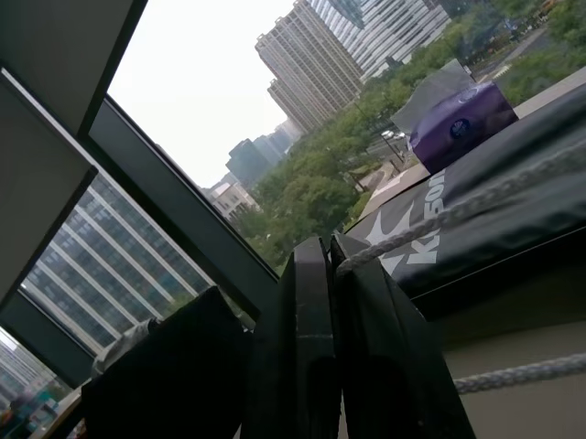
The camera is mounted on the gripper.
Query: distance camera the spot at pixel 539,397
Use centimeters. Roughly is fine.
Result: 17 centimeters
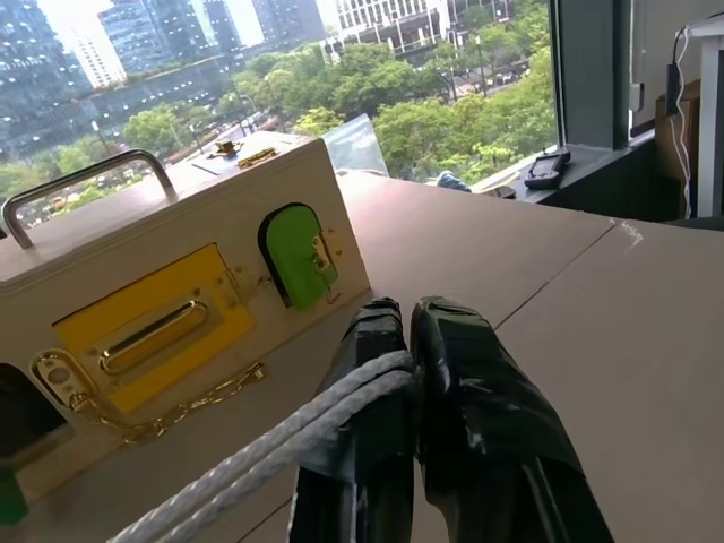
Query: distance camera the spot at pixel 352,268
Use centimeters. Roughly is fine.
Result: 38 centimeters
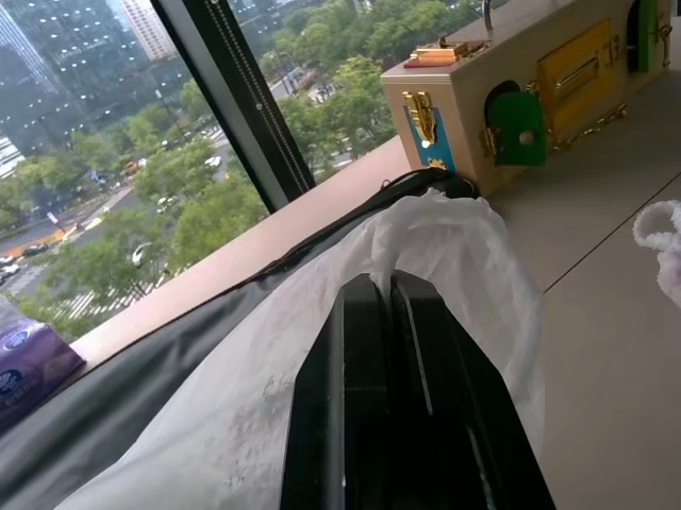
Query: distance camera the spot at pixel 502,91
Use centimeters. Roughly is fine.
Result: 39 centimeters
